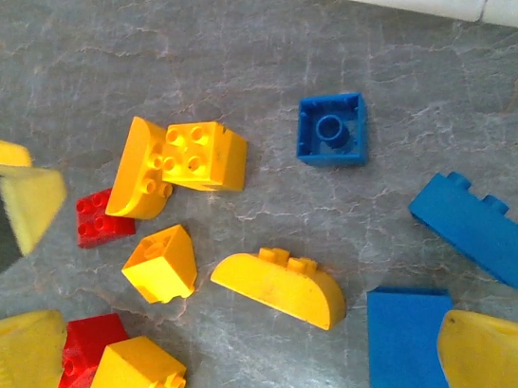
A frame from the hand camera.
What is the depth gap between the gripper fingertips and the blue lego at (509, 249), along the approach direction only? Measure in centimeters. 4.3 centimeters
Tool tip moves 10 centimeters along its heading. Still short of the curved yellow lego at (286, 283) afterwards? no
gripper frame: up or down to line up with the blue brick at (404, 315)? down
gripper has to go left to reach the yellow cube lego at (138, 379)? yes
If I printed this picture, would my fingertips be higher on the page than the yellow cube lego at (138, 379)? yes
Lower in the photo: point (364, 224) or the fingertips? the fingertips
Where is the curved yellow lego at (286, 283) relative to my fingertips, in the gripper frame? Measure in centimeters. right: 1.6 centimeters, then down: 4.1 centimeters, then forward: 6.6 centimeters
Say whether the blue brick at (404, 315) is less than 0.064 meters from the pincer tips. no
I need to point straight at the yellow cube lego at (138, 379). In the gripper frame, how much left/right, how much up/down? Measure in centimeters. left: 6.1 centimeters, then down: 10.7 centimeters
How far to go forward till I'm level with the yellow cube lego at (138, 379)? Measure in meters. 0.065 meters
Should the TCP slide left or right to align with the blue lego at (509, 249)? right
